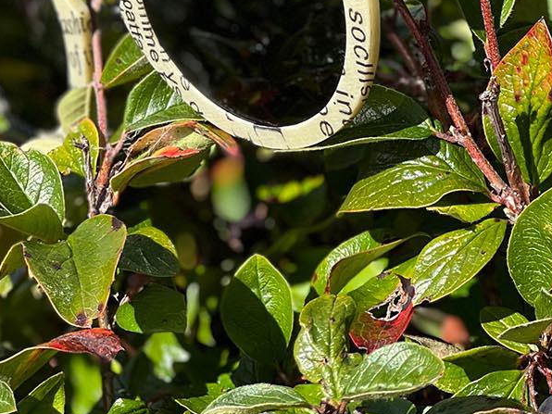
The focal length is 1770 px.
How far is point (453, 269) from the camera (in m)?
0.364
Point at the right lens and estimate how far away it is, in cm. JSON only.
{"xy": [11, 27], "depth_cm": 50.5}
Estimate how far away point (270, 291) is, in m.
0.383
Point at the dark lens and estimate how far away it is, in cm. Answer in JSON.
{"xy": [246, 12], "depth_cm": 43.9}
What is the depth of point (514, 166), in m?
0.375
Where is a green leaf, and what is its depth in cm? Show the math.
Pixel: (531, 103)
Edge pixels: (532, 185), (533, 25)
Span in pixels = sqrt((533 - 532)**2 + (185 - 25)**2) = 160 px
True span ~ 3.3 cm
Depth = focal length * true span / span in pixels = 1770 * 3.3 / 160 = 36.5 cm
